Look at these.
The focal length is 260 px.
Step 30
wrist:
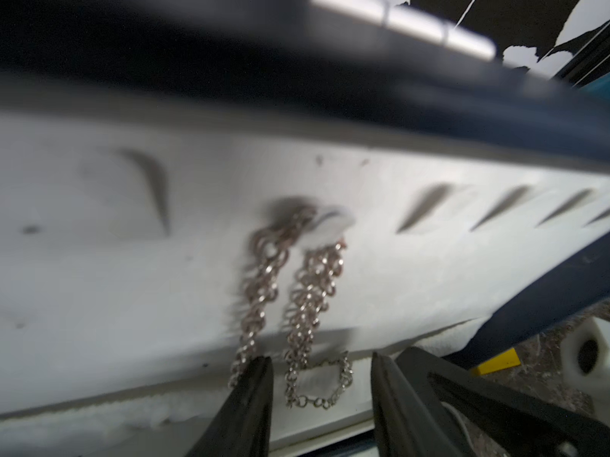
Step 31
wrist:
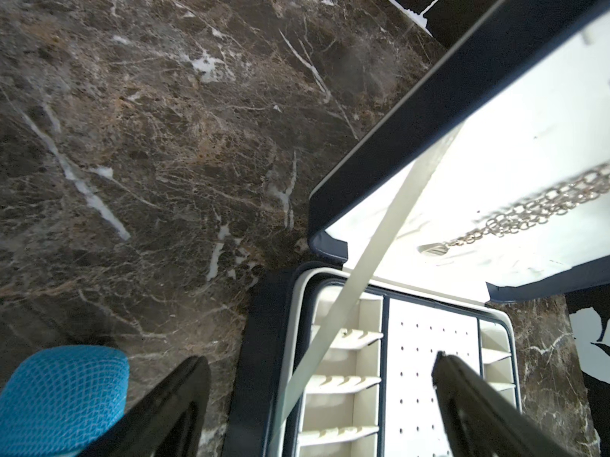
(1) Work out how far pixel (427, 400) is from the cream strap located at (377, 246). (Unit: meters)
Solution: 0.137 m.
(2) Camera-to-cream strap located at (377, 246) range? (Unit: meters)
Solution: 0.091 m.
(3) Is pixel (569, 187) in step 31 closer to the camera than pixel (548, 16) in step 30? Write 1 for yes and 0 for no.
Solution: 1
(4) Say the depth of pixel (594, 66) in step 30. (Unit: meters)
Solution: 0.449 m.
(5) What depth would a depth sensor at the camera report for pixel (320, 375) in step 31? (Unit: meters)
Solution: 0.137 m.
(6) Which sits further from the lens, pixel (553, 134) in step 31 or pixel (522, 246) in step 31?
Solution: Pixel (522, 246) in step 31.
